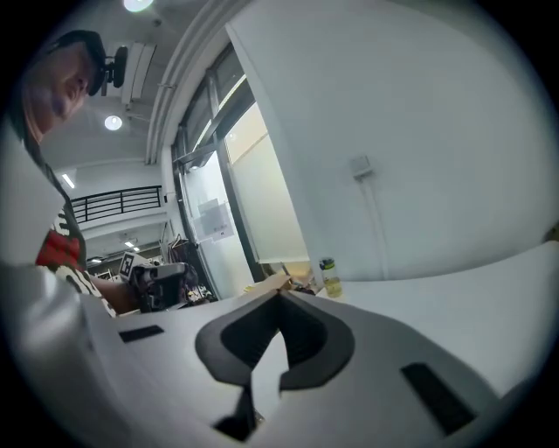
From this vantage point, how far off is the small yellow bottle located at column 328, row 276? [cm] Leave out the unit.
49.3
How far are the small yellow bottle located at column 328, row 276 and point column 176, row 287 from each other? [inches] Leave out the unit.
19.8
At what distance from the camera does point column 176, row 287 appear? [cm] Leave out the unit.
24.1
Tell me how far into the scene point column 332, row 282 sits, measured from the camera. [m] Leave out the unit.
0.490
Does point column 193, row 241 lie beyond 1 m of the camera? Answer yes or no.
yes
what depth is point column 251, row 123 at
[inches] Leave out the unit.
47.3
